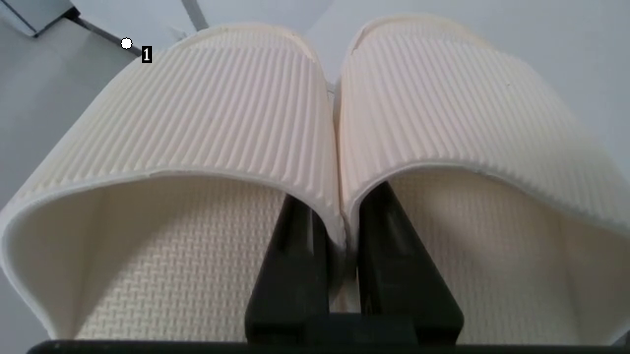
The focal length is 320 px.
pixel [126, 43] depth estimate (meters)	1.26
